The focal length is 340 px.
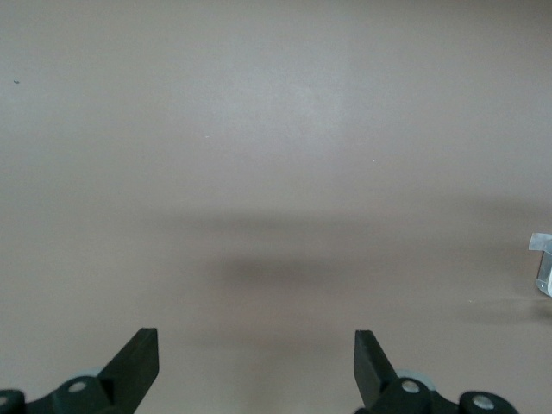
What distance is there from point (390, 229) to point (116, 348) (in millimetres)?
534

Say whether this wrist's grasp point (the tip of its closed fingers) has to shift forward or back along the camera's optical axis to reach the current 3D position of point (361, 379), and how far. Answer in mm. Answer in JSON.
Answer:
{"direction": "back", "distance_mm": 29}

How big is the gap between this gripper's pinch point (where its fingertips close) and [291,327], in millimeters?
459

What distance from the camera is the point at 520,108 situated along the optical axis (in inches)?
20.86

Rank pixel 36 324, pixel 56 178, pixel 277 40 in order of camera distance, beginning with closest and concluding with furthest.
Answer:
pixel 277 40 < pixel 56 178 < pixel 36 324

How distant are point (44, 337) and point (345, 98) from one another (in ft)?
2.21

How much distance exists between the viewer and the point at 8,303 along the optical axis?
591mm

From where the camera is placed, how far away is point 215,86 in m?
0.53

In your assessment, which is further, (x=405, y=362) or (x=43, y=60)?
(x=405, y=362)

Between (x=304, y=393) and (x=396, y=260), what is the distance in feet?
1.00

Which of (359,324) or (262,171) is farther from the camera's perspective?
(359,324)

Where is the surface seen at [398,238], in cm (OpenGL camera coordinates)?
(20.3, -4.7, -56.9)

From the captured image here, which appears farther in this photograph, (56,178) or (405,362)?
(405,362)

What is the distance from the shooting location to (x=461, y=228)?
0.56 meters

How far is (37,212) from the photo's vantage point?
0.56 meters

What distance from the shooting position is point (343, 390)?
62.0 cm

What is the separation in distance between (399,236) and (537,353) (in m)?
0.34

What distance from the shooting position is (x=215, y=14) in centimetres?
50.6

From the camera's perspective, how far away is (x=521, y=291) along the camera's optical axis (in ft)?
1.92

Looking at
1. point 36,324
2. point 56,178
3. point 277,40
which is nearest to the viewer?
point 277,40

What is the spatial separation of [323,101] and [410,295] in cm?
36.6

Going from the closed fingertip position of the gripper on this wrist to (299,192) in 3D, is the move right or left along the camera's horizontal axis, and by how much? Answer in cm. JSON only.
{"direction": "right", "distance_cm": 4.5}

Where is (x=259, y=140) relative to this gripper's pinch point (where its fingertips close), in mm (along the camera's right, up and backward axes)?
(-21, 176, -376)

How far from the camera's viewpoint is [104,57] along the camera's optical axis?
518 mm

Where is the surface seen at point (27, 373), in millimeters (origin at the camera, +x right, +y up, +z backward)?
(-465, -300, -614)

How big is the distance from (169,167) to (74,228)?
19.8 centimetres

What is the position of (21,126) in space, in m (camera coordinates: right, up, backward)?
(-0.418, 0.137, -0.537)
